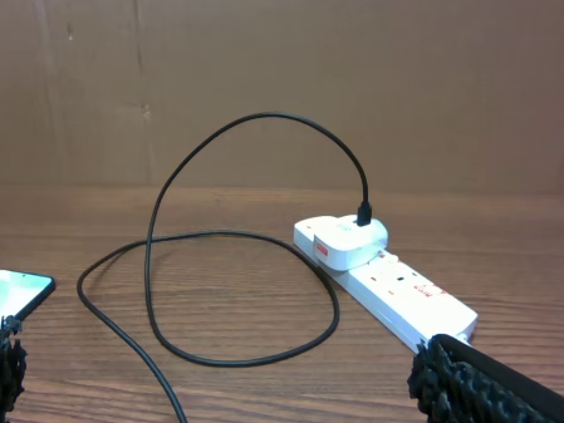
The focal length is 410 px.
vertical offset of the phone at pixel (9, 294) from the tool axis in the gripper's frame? Down: 17.2 cm.
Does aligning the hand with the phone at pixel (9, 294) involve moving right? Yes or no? No.
